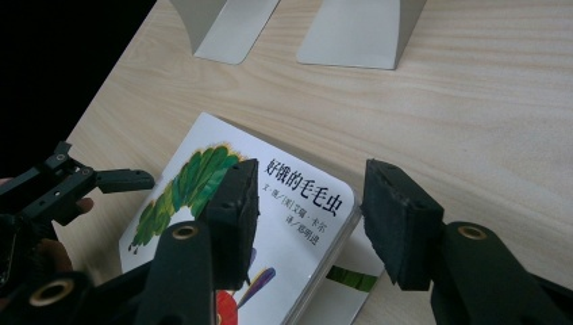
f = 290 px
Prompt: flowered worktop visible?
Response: no

Prompt: Distance of pixel (442,159) from camera < 14 inches?
Response: yes

